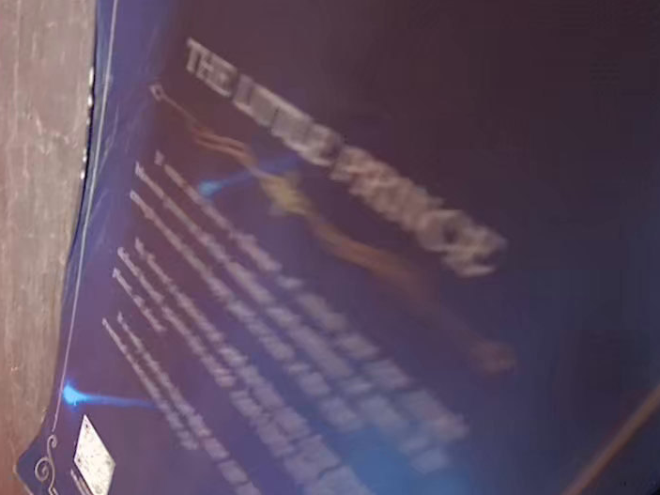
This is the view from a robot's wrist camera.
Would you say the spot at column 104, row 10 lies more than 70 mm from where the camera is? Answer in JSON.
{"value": true}
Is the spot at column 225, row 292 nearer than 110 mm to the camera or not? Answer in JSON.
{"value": false}
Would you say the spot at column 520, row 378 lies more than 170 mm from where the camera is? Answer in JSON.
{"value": false}
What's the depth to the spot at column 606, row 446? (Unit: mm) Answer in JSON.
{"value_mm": 100}
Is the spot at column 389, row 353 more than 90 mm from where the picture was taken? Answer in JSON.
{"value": true}
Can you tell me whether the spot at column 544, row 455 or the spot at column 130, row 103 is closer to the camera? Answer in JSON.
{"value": "spot at column 544, row 455"}
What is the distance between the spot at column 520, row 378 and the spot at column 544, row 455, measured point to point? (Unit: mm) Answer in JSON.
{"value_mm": 11}
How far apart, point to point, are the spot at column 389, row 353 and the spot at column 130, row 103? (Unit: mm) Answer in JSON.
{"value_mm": 95}
